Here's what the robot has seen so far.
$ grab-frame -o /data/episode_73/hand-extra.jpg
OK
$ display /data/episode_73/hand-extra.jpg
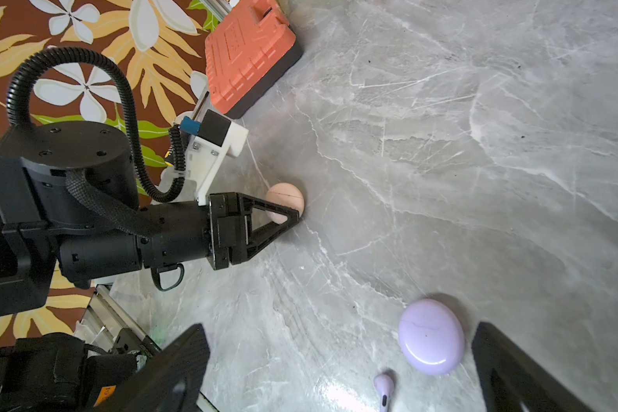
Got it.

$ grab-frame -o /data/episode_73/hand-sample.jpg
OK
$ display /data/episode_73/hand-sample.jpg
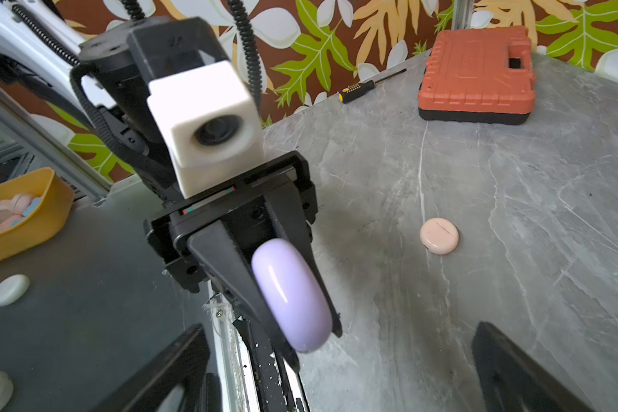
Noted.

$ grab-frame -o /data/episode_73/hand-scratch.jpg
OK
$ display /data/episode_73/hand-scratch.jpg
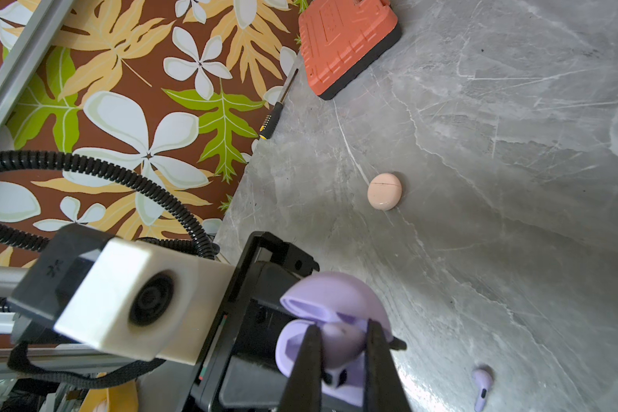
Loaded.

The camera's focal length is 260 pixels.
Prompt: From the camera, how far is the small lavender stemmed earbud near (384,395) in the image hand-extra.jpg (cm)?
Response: 20.9

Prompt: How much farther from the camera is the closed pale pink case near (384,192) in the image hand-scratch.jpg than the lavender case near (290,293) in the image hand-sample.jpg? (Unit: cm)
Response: 24.3

